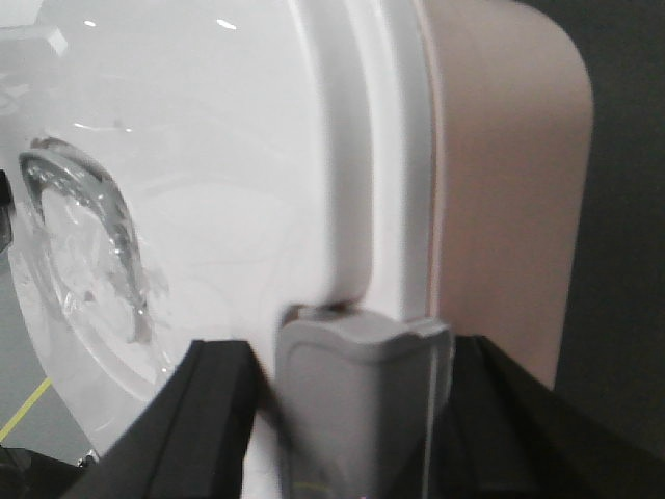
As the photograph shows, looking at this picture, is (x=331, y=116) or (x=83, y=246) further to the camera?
(x=83, y=246)

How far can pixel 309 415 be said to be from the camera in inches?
3.68

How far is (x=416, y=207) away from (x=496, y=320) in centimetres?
4.0

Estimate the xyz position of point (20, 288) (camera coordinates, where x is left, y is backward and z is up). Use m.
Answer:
(0.184, -0.307, -0.034)

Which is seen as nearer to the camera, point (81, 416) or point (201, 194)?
point (201, 194)

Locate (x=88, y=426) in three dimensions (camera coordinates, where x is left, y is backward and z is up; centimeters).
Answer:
(12.8, -27.3, -10.3)

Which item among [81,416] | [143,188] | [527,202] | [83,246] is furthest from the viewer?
[81,416]

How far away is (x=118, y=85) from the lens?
12.7cm

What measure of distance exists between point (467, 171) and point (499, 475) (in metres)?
0.05

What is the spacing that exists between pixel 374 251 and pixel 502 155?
0.03 m

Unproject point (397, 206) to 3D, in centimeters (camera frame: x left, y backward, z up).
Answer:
(-1.1, -8.6, 0.4)

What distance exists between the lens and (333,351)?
0.09m

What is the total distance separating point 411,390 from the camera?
8.5cm

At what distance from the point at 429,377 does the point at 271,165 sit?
4.6 cm

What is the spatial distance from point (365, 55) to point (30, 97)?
143 millimetres

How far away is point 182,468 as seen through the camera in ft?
0.23

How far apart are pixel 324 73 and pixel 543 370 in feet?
0.33

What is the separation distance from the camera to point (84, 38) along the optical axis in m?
0.13

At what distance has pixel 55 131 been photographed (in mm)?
170

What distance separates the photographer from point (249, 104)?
0.10 m

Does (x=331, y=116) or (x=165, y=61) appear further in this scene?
(x=165, y=61)

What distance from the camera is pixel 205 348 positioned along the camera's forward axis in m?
0.10

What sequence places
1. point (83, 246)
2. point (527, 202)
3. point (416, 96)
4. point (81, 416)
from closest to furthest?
point (416, 96)
point (527, 202)
point (83, 246)
point (81, 416)
